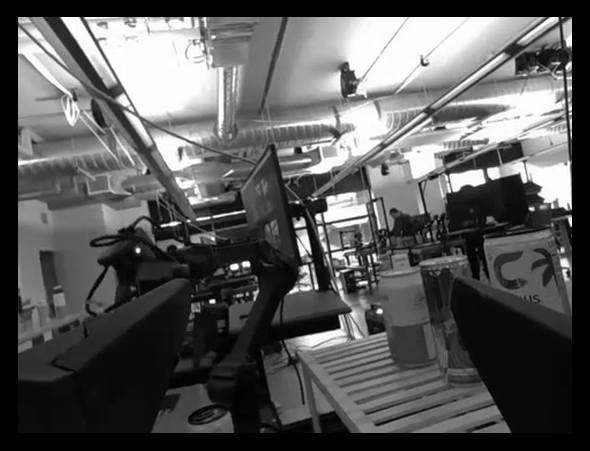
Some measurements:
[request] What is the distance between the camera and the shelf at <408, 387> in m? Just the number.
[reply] 0.43
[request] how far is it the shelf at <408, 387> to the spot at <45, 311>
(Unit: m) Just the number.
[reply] 3.27
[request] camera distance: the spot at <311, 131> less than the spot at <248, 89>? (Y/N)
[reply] N
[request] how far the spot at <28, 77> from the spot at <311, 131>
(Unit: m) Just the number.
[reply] 3.03
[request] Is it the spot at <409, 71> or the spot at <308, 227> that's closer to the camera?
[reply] spot at <308, 227>
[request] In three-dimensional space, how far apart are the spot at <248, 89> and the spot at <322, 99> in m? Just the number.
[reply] 1.04
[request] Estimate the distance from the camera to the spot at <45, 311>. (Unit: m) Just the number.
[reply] 2.88
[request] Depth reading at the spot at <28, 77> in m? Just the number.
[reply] 3.18
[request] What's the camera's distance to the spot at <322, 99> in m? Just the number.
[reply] 4.67
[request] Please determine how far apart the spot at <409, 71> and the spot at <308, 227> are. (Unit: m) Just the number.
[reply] 3.62
